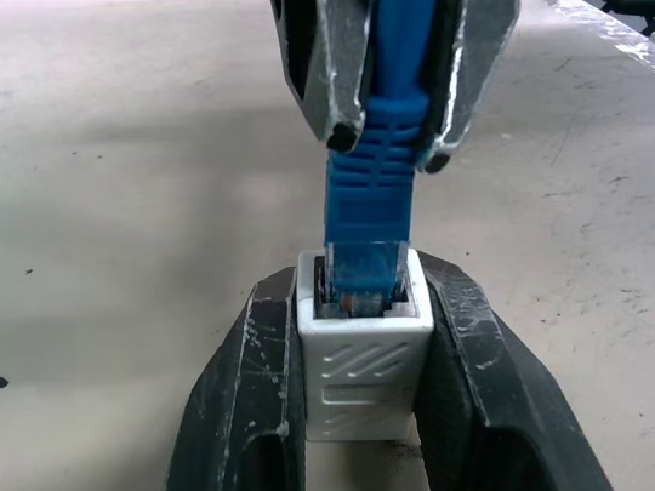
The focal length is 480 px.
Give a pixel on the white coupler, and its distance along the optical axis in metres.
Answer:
[360, 365], 0.078 metres

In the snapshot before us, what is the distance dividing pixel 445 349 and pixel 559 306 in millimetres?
57

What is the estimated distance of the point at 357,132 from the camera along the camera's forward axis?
60 millimetres

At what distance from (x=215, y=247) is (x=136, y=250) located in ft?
0.069

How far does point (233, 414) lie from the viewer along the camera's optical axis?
0.198ft

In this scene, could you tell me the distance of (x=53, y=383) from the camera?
97mm

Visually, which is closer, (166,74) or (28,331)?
(28,331)

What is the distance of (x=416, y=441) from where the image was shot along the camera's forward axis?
0.301ft

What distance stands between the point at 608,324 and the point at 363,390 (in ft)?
0.208

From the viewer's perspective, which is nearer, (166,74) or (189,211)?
(189,211)

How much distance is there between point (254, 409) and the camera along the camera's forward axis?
0.198 feet

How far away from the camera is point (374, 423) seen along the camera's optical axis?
86mm

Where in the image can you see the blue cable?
(372, 188)

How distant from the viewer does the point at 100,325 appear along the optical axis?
10.8 cm

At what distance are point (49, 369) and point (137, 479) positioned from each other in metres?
0.034

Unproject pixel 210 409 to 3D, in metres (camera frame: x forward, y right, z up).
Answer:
(0.062, -0.015, -0.021)

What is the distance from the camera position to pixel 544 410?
0.061 m

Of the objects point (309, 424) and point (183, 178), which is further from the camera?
point (183, 178)

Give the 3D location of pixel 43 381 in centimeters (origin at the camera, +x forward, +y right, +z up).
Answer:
(9.8, -6.0, -2.9)
